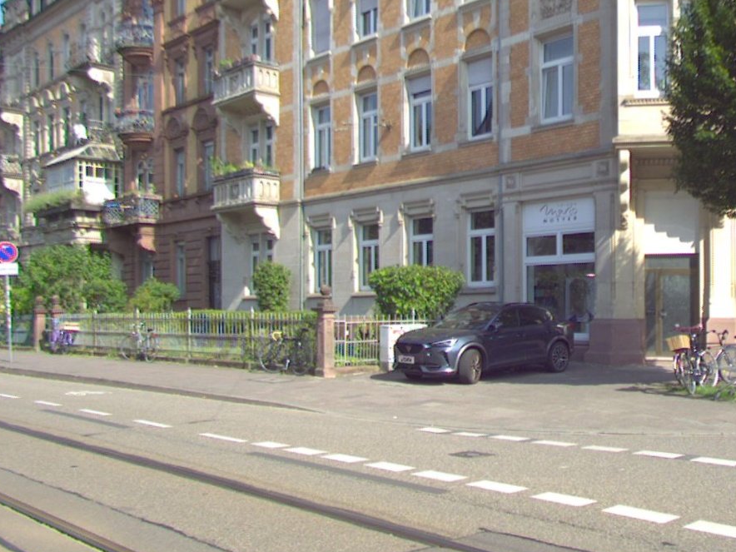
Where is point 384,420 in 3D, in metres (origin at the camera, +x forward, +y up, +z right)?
(12.10, -2.03, 0.26)

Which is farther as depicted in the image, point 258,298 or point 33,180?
point 33,180

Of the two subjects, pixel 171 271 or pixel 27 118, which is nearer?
pixel 171 271

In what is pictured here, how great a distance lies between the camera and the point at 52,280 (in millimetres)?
32140

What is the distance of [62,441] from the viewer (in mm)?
10327

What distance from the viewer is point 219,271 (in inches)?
1326

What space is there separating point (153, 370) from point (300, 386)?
638cm

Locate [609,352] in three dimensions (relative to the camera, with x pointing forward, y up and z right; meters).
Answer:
(18.70, -1.73, 5.61)

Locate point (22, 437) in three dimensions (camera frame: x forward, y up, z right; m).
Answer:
(10.62, -1.86, -3.99)

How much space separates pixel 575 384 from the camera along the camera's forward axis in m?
15.2

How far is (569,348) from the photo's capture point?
17777mm

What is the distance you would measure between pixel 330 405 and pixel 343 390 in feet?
5.81

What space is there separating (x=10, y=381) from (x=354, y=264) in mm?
10231

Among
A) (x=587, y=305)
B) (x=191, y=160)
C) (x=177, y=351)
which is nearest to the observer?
(x=587, y=305)

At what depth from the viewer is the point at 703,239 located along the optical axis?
1844 centimetres

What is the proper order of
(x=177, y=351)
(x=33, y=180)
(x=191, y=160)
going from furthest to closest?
(x=33, y=180) > (x=191, y=160) > (x=177, y=351)

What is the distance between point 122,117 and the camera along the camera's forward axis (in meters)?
38.5

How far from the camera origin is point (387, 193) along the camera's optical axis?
25.7m

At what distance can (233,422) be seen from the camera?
11.9 m

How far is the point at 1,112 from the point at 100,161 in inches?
543

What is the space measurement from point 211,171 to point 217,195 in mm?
870

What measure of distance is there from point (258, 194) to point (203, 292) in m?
6.51
